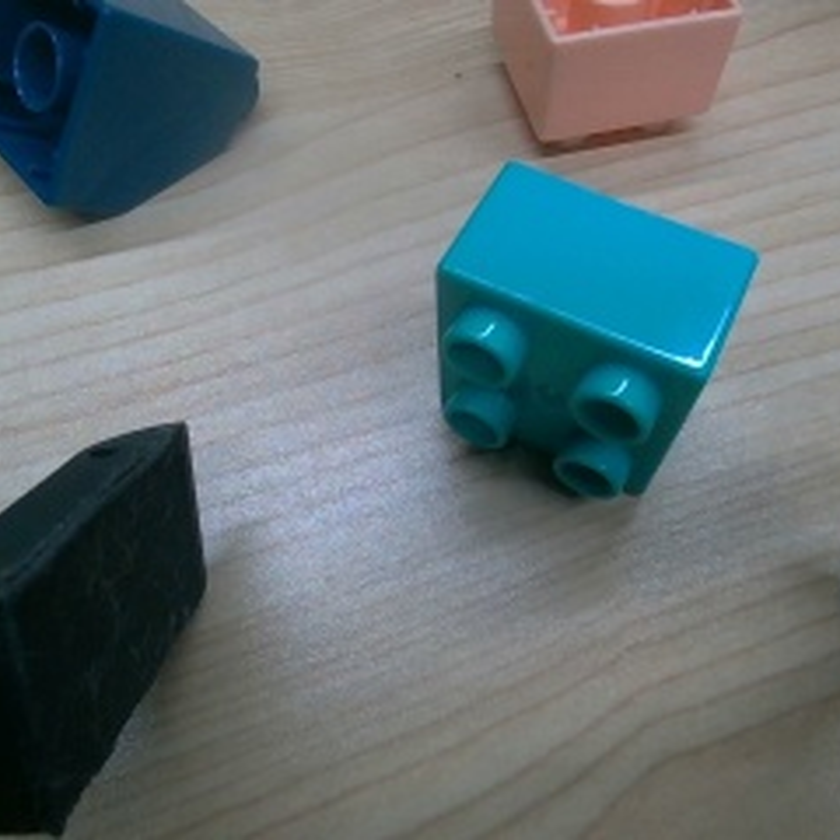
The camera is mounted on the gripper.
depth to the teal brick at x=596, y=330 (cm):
8
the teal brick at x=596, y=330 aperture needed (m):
0.03
